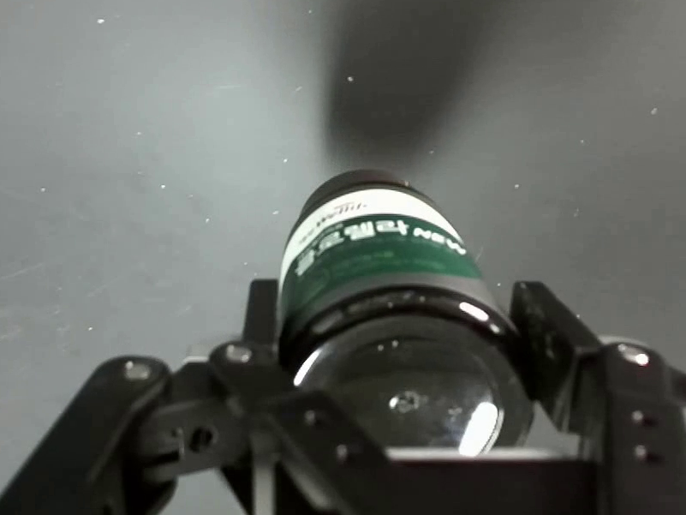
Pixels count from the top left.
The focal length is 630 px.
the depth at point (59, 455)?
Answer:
Roughly 8.9cm.
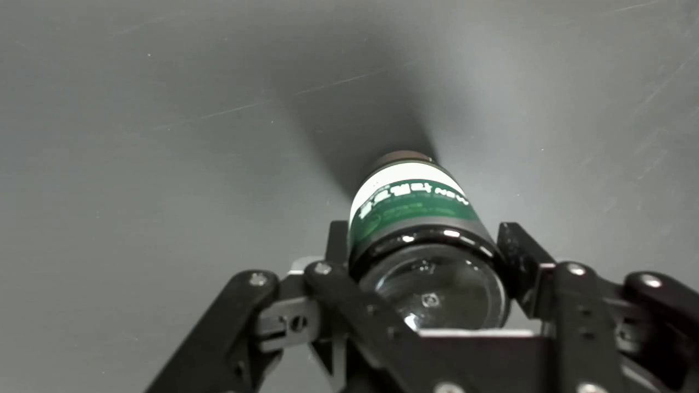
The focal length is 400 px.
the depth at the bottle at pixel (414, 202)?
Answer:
Roughly 15.5cm.
